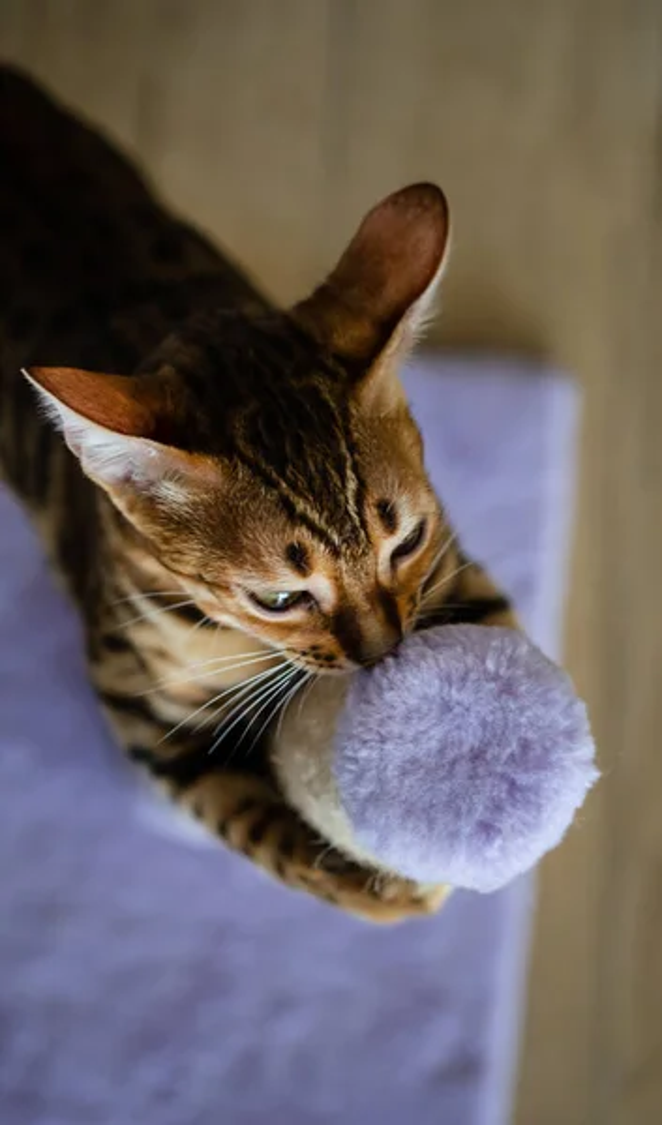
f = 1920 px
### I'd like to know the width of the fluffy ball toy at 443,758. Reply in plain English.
Somewhere near 8.2cm.

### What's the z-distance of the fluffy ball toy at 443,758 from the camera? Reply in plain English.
Roughly 50.0cm.

